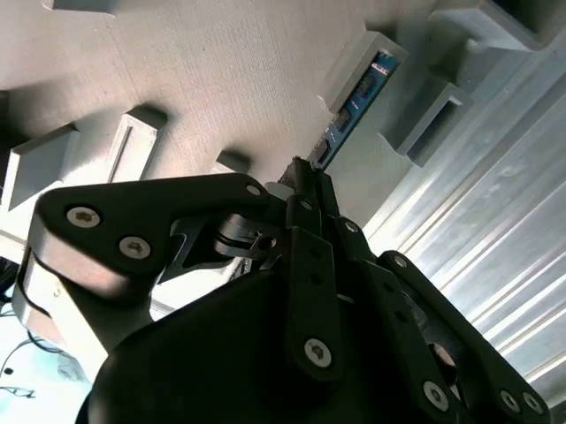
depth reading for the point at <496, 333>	0.243 m
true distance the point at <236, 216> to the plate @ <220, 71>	0.085 m
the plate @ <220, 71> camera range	0.161 m
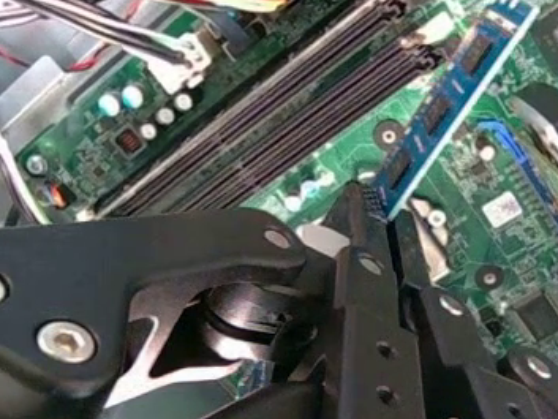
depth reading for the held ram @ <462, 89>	0.155 m
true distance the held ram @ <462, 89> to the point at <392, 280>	0.058 m
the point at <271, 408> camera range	0.082 m
